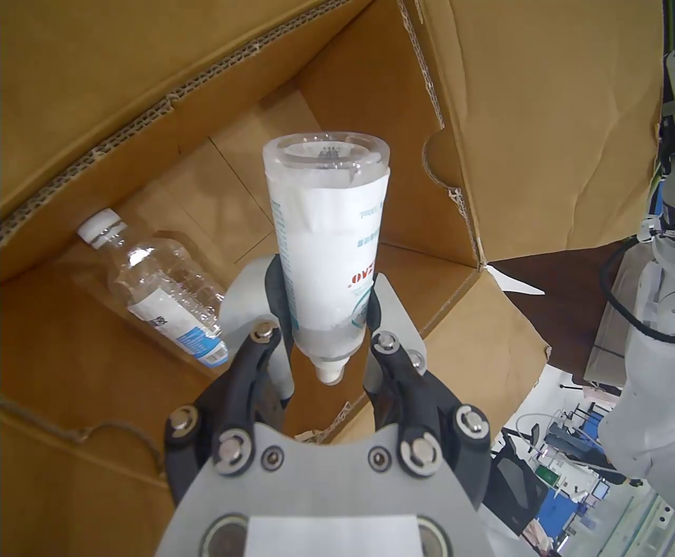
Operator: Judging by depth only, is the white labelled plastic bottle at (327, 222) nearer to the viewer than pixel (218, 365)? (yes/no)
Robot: Yes.
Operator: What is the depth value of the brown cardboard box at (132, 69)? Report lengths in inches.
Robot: 3.2 inches.
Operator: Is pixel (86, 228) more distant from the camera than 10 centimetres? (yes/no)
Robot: Yes.
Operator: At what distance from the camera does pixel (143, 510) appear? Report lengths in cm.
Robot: 12.7 centimetres.
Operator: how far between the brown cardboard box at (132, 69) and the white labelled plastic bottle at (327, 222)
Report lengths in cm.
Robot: 8.7 centimetres.
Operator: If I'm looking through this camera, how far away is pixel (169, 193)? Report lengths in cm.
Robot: 23.3 centimetres.
